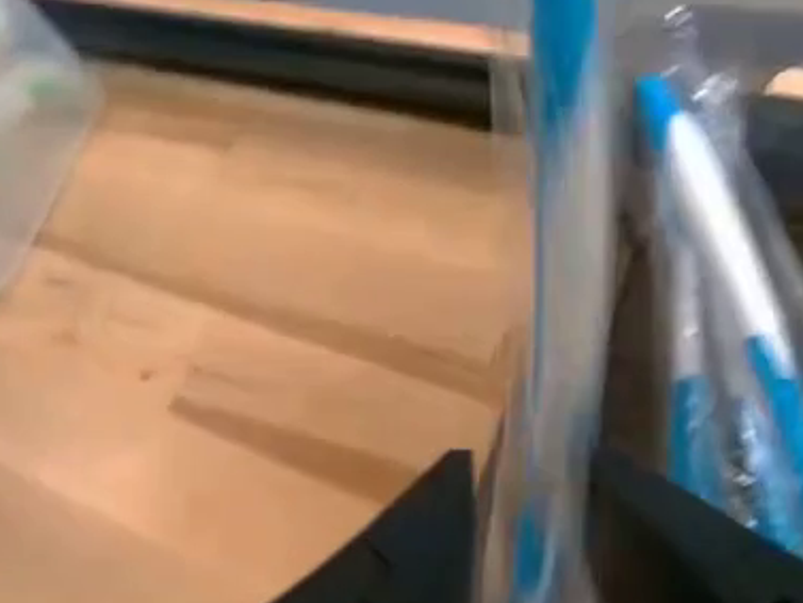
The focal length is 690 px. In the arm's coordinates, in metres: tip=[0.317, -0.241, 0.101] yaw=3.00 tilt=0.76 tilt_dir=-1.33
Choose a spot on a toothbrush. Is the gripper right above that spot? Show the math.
Toothbrush: pixel (701, 184)
Where the gripper would land: (631, 527)
Gap right in the picture ≈ 0.030 m
Gap up in the picture ≈ 0.066 m
Picture right, in the arm's axes = (cos(yaw), sin(yaw)) = (cos(3.00), sin(3.00)) = (-0.990, 0.141)
Picture up, in the arm's axes = (-sin(yaw), cos(yaw)) = (-0.141, -0.990)
Move = gap right × picture right + gap up × picture up = 0.030 × (-0.990, 0.141) + 0.066 × (-0.141, -0.990) = (-0.039, -0.061) m
Target = tip + move = (0.317, -0.241) + (-0.039, -0.061) = (0.278, -0.302) m
Length of the move = √((-0.039)² + (-0.061)²) = 0.072 m
Lined up (within 0.02 m)? 0.072 ≥ 0.02, so no
